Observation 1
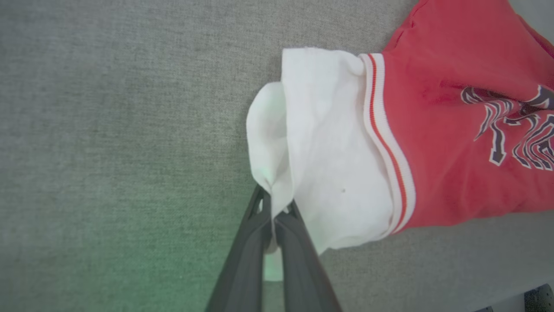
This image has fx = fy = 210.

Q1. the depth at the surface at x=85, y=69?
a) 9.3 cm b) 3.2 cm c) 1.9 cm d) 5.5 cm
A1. a)

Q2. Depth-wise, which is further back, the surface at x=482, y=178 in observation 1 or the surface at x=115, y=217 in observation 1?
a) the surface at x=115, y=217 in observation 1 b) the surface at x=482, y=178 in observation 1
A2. b)

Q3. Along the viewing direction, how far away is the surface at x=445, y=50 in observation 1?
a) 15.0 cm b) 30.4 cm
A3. a)

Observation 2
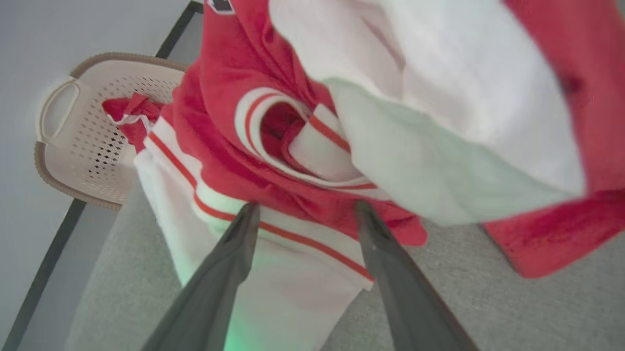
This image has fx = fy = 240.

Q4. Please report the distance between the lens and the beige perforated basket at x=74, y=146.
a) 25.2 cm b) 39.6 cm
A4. b)

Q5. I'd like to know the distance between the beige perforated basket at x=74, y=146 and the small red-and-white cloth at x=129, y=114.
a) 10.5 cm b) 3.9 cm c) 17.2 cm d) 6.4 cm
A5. a)

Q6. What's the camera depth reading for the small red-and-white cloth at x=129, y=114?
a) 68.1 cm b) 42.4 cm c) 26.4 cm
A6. b)

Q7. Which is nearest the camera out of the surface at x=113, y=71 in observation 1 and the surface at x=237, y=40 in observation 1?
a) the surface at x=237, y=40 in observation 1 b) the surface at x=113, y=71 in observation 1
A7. b)

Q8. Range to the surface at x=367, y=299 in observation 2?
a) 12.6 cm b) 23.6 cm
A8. a)

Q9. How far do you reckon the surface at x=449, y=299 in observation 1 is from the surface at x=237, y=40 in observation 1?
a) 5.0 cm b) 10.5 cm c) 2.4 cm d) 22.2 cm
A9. d)

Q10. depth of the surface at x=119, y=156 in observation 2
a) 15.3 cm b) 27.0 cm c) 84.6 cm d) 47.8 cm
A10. d)

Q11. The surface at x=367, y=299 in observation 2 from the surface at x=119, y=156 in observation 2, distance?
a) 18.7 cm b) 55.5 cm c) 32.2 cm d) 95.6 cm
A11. b)

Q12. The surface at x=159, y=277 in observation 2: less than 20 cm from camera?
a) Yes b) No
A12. a)

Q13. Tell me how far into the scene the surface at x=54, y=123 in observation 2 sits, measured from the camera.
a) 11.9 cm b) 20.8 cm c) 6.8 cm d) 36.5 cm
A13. d)

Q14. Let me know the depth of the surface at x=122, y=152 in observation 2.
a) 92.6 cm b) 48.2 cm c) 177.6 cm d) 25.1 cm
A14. b)

